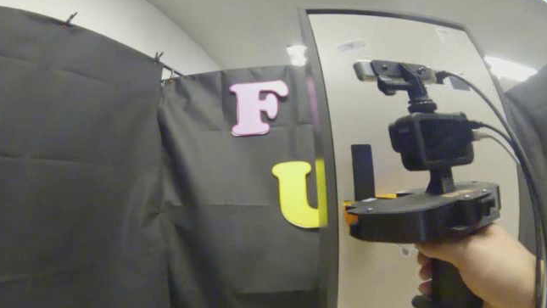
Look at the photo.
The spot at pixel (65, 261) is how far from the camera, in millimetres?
600 millimetres.
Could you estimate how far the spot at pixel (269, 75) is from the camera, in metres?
1.431 metres.
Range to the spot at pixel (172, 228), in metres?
1.080 metres.
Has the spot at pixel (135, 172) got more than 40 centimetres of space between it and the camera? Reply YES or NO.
YES.
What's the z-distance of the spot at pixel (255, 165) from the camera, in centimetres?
119.6 centimetres.
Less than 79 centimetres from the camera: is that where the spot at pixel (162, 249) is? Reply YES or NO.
NO.
